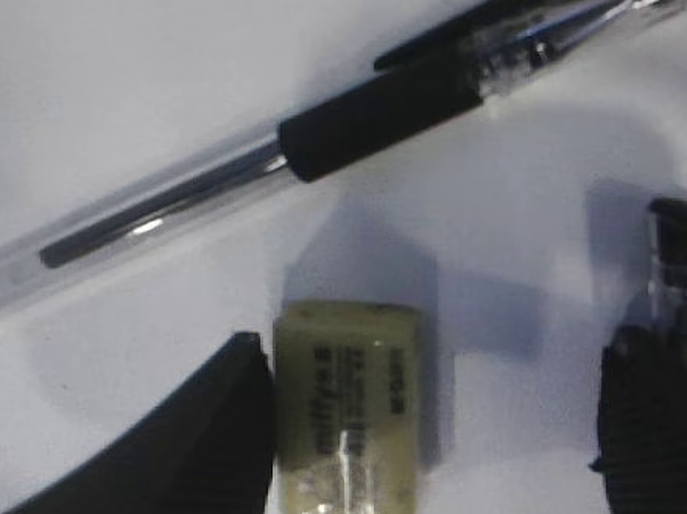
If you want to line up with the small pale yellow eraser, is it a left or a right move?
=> left
